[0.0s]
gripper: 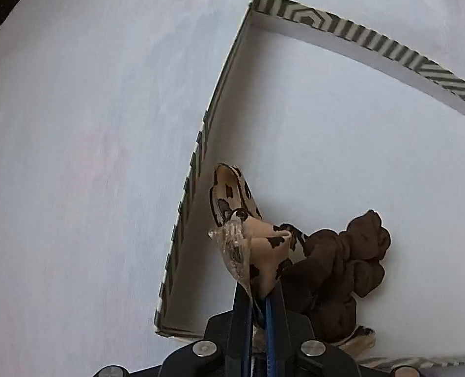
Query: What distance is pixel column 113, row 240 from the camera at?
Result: 0.154 meters
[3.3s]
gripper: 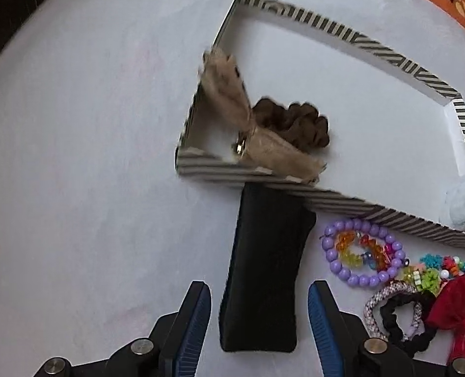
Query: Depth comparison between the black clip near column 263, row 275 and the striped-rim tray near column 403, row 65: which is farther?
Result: the striped-rim tray
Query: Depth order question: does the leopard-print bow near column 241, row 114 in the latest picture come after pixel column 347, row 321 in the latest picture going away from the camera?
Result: yes
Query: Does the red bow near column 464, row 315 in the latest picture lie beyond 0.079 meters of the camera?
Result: yes
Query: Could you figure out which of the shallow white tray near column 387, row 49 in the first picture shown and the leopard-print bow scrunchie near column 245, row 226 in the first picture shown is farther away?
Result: the shallow white tray
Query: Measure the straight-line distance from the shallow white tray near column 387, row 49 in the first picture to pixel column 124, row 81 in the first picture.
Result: 0.195 meters
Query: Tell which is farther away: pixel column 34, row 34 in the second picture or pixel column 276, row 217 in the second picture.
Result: pixel column 34, row 34 in the second picture
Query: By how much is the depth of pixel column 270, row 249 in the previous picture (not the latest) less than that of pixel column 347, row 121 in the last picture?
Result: 0.173 meters
